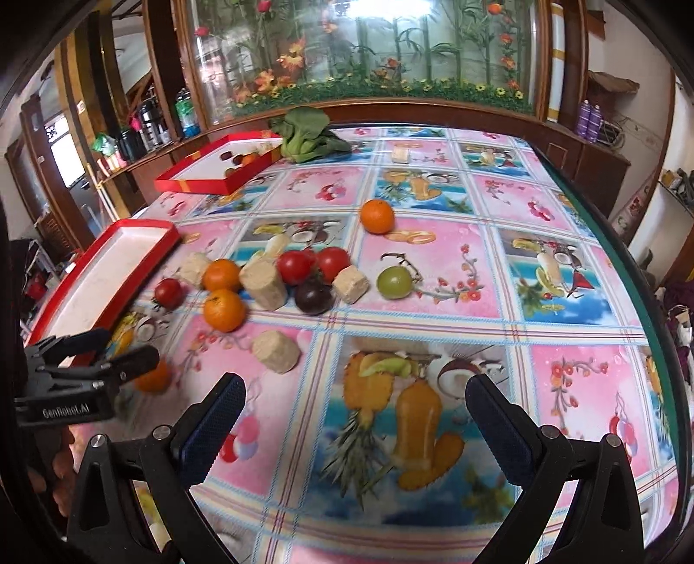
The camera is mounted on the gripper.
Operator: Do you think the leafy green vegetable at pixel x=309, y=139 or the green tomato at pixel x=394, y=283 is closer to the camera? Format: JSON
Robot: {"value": "green tomato"}
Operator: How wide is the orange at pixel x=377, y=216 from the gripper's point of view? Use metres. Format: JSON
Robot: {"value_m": 0.034}
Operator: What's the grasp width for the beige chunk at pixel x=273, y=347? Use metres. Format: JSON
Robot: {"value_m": 0.033}
